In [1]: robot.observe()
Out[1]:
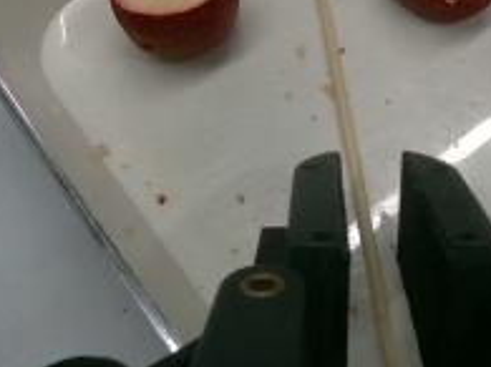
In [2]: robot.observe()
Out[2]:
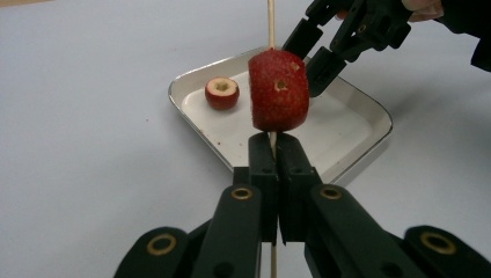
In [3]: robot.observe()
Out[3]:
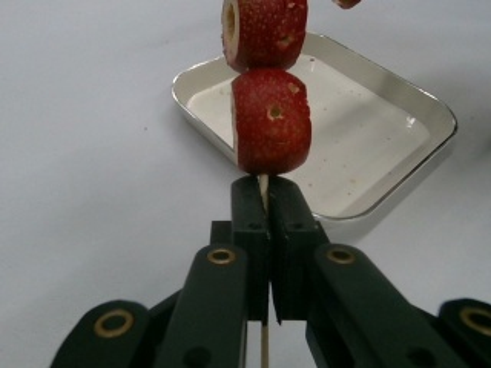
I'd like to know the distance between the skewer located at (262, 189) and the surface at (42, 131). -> 6.8 inches
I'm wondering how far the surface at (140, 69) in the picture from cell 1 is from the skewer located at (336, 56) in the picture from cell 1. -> 1.9 inches
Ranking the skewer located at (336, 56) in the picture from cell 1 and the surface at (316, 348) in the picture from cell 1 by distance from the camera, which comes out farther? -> the skewer located at (336, 56) in the picture from cell 1
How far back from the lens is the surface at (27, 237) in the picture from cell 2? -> 5.5 inches
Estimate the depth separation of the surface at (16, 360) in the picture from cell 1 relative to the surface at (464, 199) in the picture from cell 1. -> 1.3 inches
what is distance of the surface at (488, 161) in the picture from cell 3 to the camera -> 9.1 inches
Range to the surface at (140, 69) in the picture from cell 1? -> 5.3 inches
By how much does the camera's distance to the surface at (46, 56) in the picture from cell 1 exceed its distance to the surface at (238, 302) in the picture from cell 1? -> 3.0 inches
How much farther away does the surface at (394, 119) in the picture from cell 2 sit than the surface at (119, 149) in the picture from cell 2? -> 2.3 inches
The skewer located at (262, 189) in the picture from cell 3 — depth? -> 3.8 inches
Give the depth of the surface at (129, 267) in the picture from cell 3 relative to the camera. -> 6.0 inches
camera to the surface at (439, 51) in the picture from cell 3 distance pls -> 12.8 inches
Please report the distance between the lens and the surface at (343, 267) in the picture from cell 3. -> 2.6 inches
